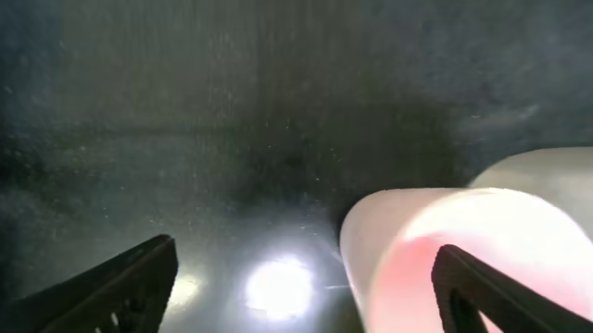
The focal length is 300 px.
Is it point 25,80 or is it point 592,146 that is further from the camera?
point 592,146

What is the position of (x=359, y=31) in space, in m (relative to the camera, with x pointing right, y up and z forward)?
(0.039, 0.074, 0.164)

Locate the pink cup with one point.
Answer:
[432, 251]

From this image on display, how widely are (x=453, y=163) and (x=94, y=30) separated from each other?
8.05 inches

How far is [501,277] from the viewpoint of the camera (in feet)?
0.214

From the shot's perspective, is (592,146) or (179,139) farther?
(592,146)

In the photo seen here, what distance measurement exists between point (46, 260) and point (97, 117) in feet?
0.248

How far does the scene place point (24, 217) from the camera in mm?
146

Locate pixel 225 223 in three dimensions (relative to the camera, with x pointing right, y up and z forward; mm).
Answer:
(-34, -30, 159)

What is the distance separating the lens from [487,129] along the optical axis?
177 mm

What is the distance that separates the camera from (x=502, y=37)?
0.580ft

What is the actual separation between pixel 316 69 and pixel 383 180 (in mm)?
72

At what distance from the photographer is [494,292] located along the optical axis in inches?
2.46

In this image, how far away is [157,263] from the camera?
3.22 inches

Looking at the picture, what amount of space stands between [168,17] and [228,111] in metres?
0.056

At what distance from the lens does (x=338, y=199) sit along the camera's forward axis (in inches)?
6.52

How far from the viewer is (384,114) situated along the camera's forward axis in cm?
16.7
